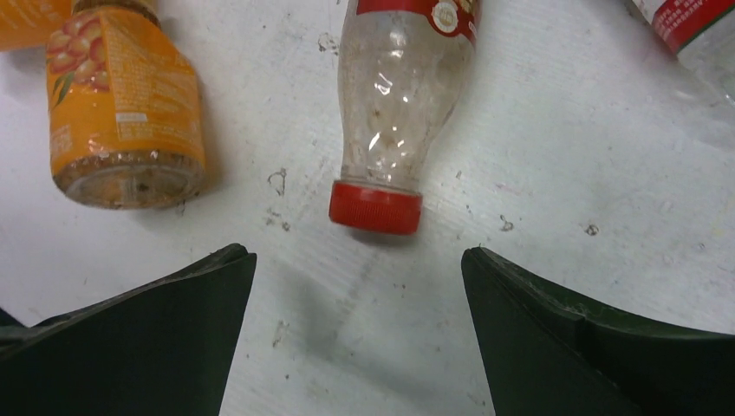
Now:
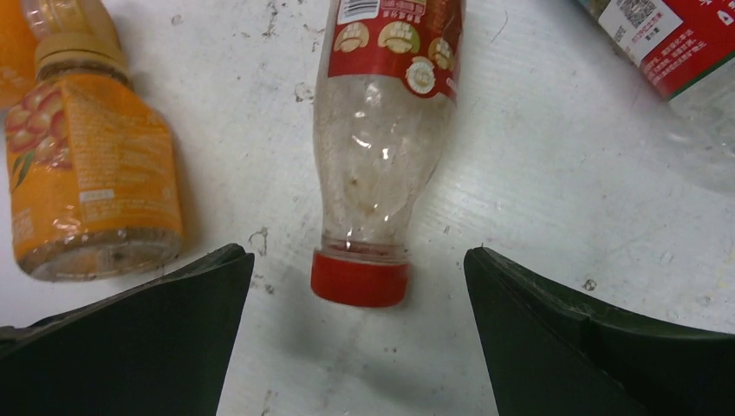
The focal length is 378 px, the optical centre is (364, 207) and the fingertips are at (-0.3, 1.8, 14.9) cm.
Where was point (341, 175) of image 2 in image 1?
[364, 108]
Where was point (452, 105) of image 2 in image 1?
[471, 50]
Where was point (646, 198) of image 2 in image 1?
[649, 151]
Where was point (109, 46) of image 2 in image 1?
out of view
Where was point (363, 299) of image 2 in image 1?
[379, 224]
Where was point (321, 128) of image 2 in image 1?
[348, 63]
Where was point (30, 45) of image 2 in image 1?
out of view
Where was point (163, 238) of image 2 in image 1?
[189, 167]
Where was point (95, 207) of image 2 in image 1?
[130, 128]
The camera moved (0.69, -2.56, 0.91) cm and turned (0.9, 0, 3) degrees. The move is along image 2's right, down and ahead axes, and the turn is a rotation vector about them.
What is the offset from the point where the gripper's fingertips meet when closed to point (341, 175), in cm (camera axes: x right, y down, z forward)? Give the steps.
In image 1: (364, 108)
Lens distortion: small
Corrected for the turn = (364, 108) rotated by (-0.9, 0, -3) degrees = (359, 114)
Shift in y = 114 - 175 = -61 px
Pixels from centre = 114 - 207 = -93 px
Depth = (focal length · move down - pixels from centre · move ahead) / shift = (378 · (-2.56) - (-93) · 0.91) / (-61) = (-967.68 - (-84.63)) / (-61) = -883.05 / (-61) = 14.5 cm
Right of the camera = (x - centre x) · depth / focal length = (341 - 364) · 14.5 / 378 = -0.9 cm
Down from the camera = (y - centre y) · depth / focal length = (175 - 207) · 14.5 / 378 = -1.2 cm
From the fingertips = (right, down, depth) - fingertips = (-0.9, -1.2, 14.5) - (-0.3, 1.8, 14.9) = (-0.6, -3.0, -0.4) cm
If I closed now, would that point be between the fingertips? no
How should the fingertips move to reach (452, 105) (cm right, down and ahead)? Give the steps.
In image 1: (471, 50)
Lens distortion: small
Corrected for the turn = (471, 50) rotated by (-0.9, 0, -3) degrees = (462, 52)
Shift in y = 52 - 105 = -53 px
Pixels from centre = 52 - 207 = -155 px
Depth = (focal length · move down - pixels from centre · move ahead) / shift = (378 · (-2.56) - (-155) · 0.91) / (-53) = (-967.68 - (-141.05)) / (-53) = -826.63 / (-53) = 15.6 cm
Right of the camera = (x - centre x) · depth / focal length = (452 - 364) · 15.6 / 378 = 3.6 cm
Down from the camera = (y - centre y) · depth / focal length = (105 - 207) · 15.6 / 378 = -4.2 cm
From the fingertips = (right, down, depth) - fingertips = (3.6, -4.2, 15.6) - (-0.3, 1.8, 14.9) = (3.9, -6.0, 0.7) cm
If I closed now, would that point be between the fingertips? no
